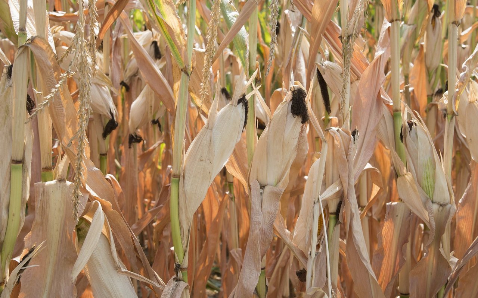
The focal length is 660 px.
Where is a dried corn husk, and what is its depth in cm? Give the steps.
Location: (210, 155)
Edges: (182, 264), (243, 76)
Size in the image = √((243 − 182)² + (264 − 76)²) = 198 px
Physical size ≈ 28.3 cm
Distance = focal length × physical size / size in the image = 660 × 28.3 / 198 = 94.3 cm
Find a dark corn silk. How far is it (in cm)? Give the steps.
Location: (323, 91)
Edges: (317, 68), (329, 114)
Size in the image = √((329 − 317)² + (114 − 68)²) = 48 px
Physical size ≈ 8.3 cm
Distance = focal length × physical size / size in the image = 660 × 8.3 / 48 = 114.1 cm
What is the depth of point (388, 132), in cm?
108.7
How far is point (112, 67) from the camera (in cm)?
147.9
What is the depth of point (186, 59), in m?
0.916
